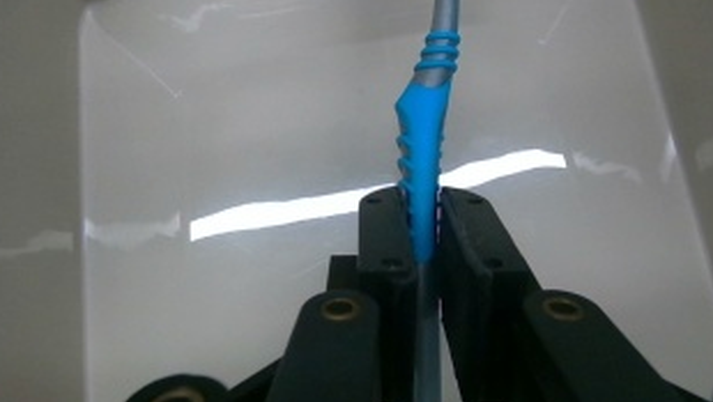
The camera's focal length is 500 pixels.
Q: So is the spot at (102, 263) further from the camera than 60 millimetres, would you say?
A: Yes
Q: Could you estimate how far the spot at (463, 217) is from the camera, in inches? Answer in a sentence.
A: The spot at (463, 217) appears at a camera distance of 3.6 inches.
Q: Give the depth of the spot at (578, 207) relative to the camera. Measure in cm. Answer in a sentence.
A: The camera sees the spot at (578, 207) at a depth of 13.7 centimetres.
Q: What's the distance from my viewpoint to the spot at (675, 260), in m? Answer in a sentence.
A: The distance between the lens and the spot at (675, 260) is 0.133 metres.
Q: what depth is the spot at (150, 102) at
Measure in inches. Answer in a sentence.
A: The spot at (150, 102) lies at roughly 6.0 inches from the camera.
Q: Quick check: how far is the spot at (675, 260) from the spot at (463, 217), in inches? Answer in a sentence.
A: The distance separating the spot at (675, 260) and the spot at (463, 217) is roughly 3.2 inches.
